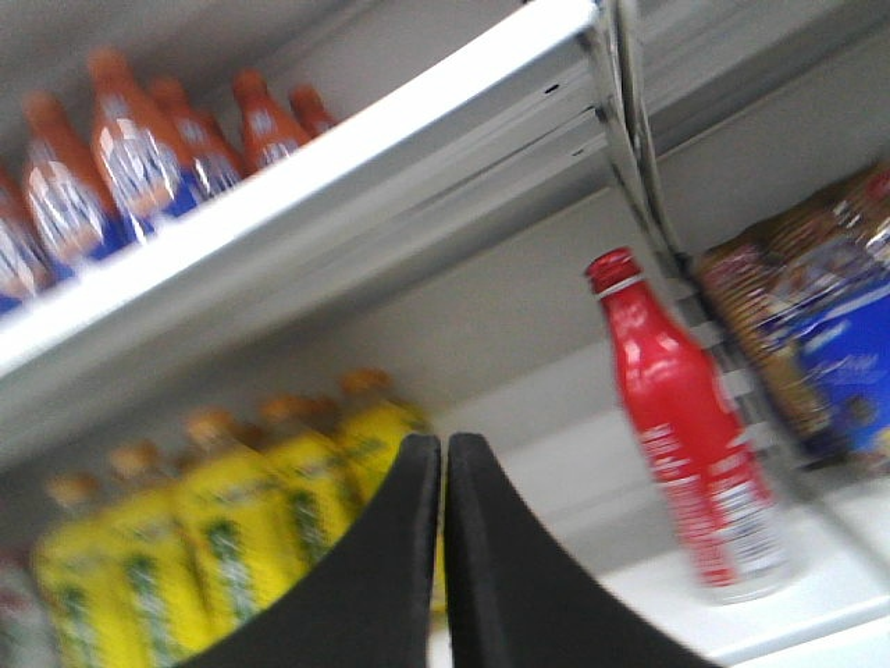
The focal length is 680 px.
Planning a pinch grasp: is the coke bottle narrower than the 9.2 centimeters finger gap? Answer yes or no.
yes
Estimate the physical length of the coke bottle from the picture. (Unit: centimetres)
18.0 centimeters
